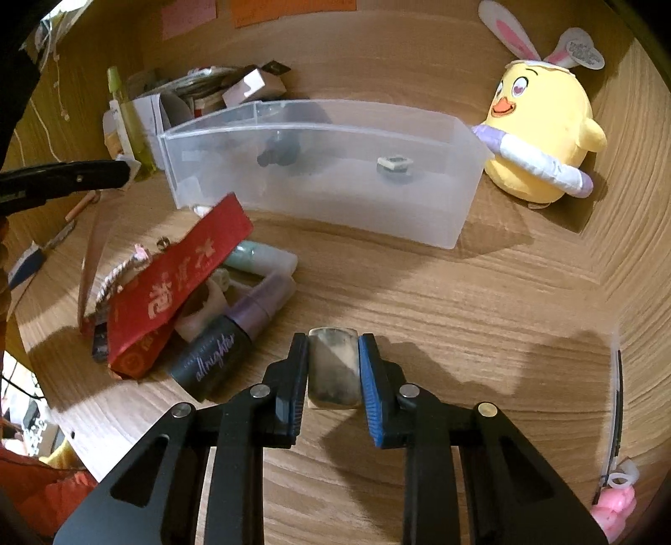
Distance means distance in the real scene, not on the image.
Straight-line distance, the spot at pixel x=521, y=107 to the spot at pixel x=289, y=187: 9.3 inches.
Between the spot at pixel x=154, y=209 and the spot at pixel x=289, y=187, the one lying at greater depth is the spot at pixel x=154, y=209.
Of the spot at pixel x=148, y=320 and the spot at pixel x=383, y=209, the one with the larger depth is the spot at pixel x=383, y=209.
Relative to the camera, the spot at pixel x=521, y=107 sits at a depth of 6.2 inches.
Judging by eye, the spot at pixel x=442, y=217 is 6.1 inches from the camera.
